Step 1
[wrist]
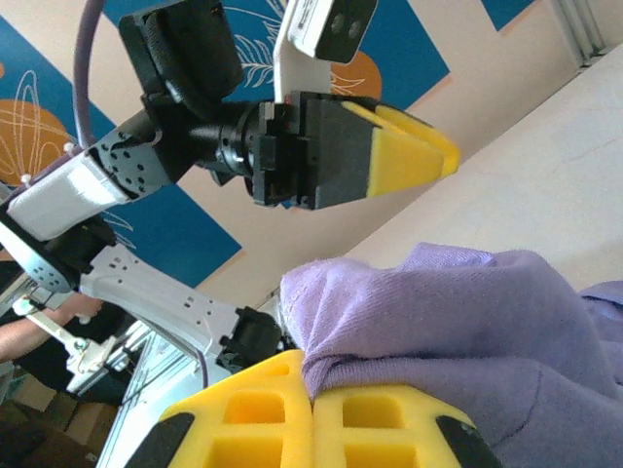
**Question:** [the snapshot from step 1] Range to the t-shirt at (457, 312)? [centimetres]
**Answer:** 7.5 cm

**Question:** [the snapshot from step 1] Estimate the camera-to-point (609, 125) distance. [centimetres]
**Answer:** 52.6 cm

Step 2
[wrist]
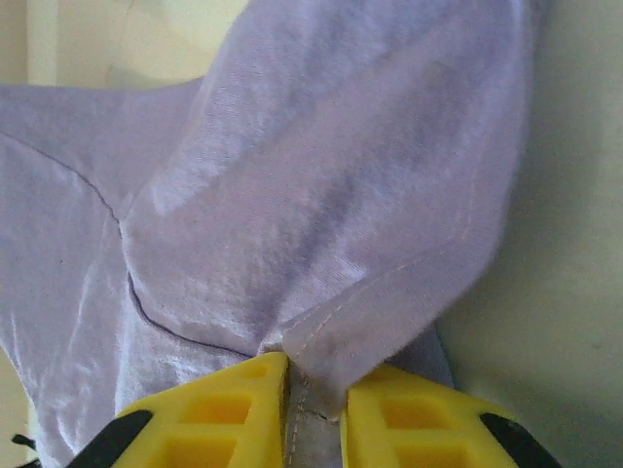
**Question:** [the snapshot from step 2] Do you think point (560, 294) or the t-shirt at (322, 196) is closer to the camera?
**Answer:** Point (560, 294)

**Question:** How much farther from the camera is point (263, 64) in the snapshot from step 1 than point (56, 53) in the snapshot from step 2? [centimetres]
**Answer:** 26.8 cm

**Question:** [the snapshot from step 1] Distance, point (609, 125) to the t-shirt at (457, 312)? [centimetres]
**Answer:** 61.7 cm

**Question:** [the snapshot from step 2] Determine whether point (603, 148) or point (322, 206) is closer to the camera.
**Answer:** Point (603, 148)

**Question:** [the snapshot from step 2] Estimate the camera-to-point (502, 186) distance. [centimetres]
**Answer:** 8.7 cm

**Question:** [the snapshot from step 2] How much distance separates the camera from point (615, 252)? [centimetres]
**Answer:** 7.3 cm

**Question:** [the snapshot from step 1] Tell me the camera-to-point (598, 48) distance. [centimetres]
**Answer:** 71.2 cm

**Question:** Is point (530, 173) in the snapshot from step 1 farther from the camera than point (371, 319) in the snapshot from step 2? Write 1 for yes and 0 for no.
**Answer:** 1

